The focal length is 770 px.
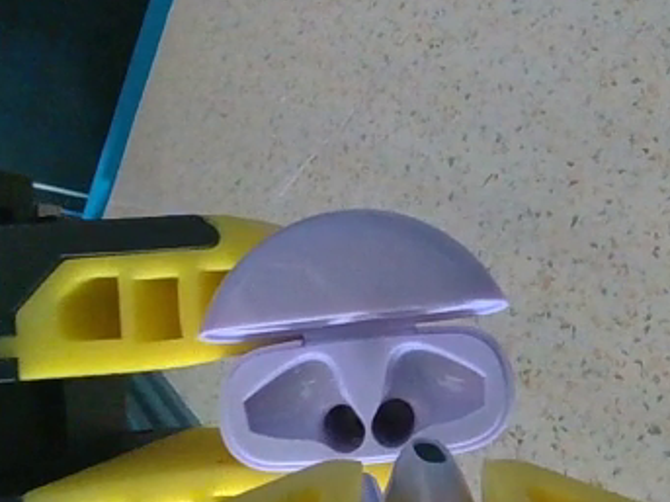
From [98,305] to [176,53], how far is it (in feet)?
1.623

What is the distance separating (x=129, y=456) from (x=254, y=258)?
0.051 metres

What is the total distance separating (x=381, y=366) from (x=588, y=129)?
18.0 cm

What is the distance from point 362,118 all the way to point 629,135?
0.520ft

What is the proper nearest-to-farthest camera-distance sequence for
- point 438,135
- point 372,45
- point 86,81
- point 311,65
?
point 438,135 → point 372,45 → point 311,65 → point 86,81

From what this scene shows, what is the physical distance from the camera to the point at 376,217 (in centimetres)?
11.4

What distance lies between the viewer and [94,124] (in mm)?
713

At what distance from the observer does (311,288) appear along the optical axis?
11.1 centimetres

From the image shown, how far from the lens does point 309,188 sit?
0.411 metres

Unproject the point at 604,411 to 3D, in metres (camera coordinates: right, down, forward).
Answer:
(0.088, 0.053, 0.246)

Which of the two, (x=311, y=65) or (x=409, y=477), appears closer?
(x=409, y=477)

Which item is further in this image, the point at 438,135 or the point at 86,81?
the point at 86,81

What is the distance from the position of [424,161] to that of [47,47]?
458 mm

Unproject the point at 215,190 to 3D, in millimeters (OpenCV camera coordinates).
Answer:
(-75, -39, 500)

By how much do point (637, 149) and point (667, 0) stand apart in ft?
0.175

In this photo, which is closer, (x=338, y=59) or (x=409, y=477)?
(x=409, y=477)

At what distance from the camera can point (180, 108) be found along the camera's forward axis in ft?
1.866

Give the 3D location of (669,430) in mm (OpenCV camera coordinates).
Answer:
(102, 55, 226)

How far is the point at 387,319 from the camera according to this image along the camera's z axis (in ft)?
0.396

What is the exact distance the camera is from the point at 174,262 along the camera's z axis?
0.431 feet

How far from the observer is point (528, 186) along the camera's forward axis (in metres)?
0.288

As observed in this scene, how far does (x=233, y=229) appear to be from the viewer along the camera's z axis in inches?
5.21

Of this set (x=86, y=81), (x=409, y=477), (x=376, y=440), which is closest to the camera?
(x=409, y=477)
